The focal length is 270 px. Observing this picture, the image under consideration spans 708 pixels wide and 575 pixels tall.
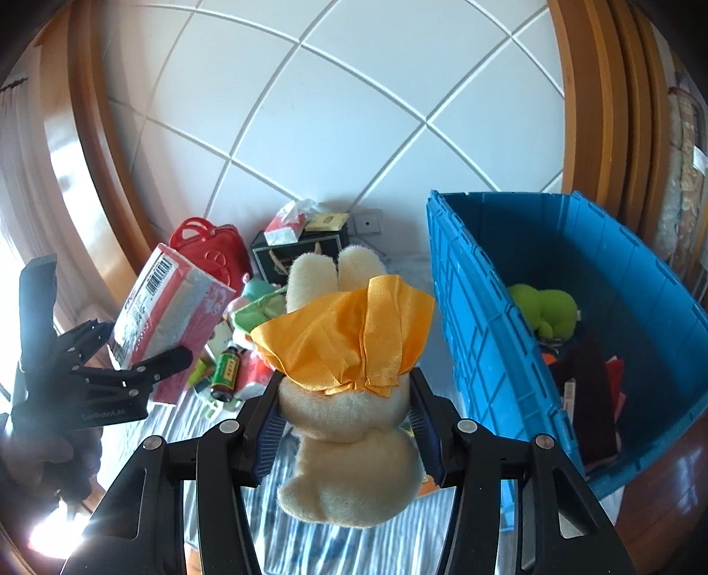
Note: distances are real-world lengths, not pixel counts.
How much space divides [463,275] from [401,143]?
20.59 inches

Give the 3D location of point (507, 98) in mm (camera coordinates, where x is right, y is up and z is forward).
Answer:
(444, 571, 506)

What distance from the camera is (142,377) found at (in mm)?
136

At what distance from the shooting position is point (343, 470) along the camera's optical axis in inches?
3.09

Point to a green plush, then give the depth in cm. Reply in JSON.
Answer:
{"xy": [544, 309], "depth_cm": 49.9}

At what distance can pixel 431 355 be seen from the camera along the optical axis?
0.574 metres

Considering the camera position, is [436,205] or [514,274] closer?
[436,205]

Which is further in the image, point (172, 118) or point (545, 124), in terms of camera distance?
point (172, 118)

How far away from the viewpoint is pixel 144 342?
16.1 centimetres

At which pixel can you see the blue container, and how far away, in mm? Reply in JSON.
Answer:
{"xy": [495, 335], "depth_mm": 239}

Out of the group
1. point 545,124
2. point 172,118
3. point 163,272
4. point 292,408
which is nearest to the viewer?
point 292,408

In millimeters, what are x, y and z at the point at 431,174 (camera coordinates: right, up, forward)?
(239, 370, 707)

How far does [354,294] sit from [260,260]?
74.5cm

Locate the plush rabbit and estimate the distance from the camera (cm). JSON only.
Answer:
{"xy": [349, 424], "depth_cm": 8.4}

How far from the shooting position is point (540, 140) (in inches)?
22.14

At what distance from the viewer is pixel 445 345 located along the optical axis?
58.6cm

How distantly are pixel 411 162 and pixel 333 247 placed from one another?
0.336 meters

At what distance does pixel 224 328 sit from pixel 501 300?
601 mm

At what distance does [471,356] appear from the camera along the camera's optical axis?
1.068 feet

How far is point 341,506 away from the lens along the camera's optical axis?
72 millimetres
